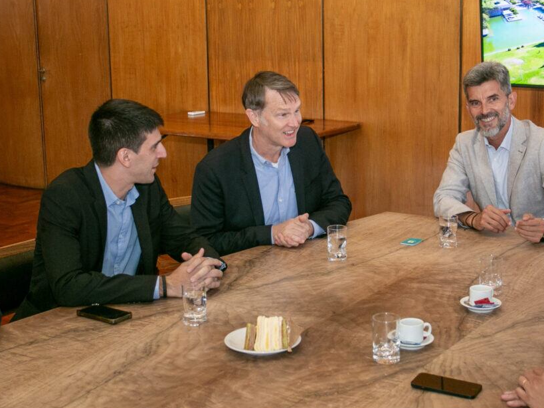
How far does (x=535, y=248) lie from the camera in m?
3.25

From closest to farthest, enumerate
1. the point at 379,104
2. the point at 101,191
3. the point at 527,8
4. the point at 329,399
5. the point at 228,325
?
the point at 329,399, the point at 228,325, the point at 101,191, the point at 527,8, the point at 379,104

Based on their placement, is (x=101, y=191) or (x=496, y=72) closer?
(x=101, y=191)

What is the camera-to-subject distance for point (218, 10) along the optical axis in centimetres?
708

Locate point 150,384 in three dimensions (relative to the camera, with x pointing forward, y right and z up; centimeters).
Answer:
(212, -31, -46)

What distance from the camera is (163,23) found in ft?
24.4

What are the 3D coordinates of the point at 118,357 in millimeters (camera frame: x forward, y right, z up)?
(2297, -420, -419)

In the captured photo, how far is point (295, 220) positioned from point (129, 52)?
4807 millimetres

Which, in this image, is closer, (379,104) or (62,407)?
(62,407)

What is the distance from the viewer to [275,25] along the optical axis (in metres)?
6.75

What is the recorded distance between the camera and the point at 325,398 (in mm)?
2011

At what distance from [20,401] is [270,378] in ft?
2.02

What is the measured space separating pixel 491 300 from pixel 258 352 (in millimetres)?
814

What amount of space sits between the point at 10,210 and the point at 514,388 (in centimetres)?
667

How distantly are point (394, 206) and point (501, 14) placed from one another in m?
1.71

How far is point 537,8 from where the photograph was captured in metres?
5.24

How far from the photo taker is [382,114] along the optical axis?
20.7 feet

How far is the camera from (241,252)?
332cm

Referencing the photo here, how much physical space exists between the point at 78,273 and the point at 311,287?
0.79 metres

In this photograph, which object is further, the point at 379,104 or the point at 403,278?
the point at 379,104

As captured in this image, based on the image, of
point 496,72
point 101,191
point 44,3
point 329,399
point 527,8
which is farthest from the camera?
point 44,3

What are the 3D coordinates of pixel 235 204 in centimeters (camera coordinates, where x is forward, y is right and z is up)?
(367, -16, 0)

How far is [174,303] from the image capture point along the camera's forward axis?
2.72 metres
